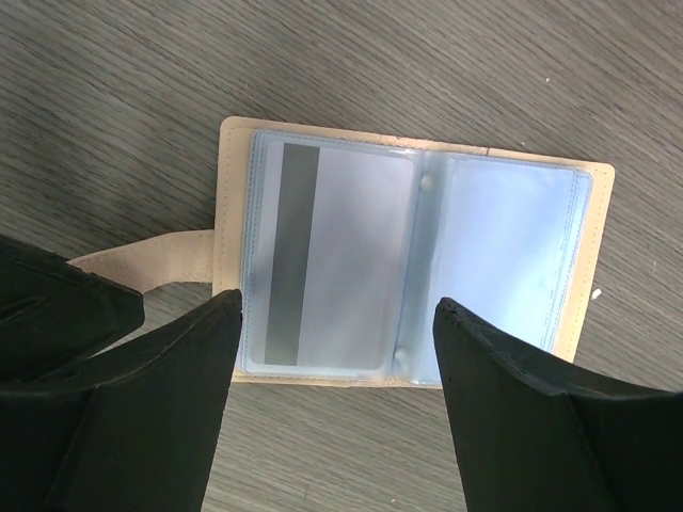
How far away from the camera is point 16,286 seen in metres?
0.109

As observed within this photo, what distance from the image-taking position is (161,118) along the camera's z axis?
5.89 inches

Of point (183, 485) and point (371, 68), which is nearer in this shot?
point (183, 485)

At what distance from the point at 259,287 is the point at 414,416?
3.64 inches

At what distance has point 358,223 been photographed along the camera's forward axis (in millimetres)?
162

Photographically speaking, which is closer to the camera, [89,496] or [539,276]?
[89,496]

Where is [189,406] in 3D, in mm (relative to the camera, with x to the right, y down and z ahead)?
(-38, 37, 102)

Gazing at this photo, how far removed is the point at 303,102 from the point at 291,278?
0.067 metres

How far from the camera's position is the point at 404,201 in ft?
0.535

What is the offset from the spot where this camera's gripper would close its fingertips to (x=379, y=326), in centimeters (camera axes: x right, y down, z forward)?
(1.8, 1.1, 2.3)

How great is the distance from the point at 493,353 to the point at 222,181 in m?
0.112

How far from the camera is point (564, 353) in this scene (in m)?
0.189

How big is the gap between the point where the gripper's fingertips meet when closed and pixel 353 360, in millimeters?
38

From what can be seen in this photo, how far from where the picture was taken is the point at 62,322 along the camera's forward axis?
122 millimetres

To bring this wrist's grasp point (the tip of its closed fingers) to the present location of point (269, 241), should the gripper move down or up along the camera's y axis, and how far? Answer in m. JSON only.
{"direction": "up", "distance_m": 0.023}

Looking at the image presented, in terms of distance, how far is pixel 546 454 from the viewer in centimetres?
6.8

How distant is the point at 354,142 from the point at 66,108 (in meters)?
0.103

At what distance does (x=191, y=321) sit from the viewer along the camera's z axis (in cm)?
11.3

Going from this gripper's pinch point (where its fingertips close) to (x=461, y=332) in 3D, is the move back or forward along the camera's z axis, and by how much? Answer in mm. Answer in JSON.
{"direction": "back", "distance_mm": 33}

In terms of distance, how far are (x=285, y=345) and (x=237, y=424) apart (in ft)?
0.141

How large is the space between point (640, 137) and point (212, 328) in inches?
7.30

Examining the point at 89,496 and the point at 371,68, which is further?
the point at 371,68

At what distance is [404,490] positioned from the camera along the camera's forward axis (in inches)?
7.75

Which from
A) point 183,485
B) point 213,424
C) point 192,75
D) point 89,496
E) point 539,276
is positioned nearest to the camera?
point 89,496

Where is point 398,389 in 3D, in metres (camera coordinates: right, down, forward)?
(0.025, 0.060, 0.185)

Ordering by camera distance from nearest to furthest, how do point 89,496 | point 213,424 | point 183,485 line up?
point 89,496, point 183,485, point 213,424

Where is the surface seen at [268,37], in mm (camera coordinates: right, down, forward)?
(-27, -78, 148)
